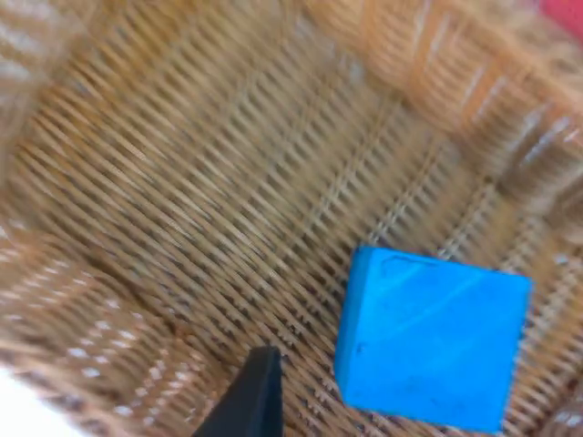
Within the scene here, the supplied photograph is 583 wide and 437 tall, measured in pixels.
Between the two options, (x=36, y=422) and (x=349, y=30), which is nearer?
(x=349, y=30)

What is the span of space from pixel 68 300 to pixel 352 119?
12.9 centimetres

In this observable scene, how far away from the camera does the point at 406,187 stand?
0.225 meters

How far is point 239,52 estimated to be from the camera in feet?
0.731

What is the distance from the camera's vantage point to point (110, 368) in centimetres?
19.6

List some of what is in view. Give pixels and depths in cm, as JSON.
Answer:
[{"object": "wicker basket", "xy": [183, 164], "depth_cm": 22.3}, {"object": "blue cube", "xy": [433, 341], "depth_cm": 17.0}]

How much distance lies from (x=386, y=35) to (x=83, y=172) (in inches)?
5.05

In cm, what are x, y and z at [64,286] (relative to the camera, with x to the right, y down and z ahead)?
(-8.7, 2.2, 21.1)

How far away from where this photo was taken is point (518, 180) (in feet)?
0.720

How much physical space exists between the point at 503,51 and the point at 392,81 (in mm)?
51

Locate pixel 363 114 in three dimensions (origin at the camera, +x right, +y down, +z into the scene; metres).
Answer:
(0.028, -0.046, 0.225)

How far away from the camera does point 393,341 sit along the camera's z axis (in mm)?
171

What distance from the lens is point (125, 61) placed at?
0.729 ft

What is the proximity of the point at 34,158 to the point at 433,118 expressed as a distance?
0.522ft

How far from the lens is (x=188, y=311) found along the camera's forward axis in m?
0.226

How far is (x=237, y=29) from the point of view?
22.2 cm
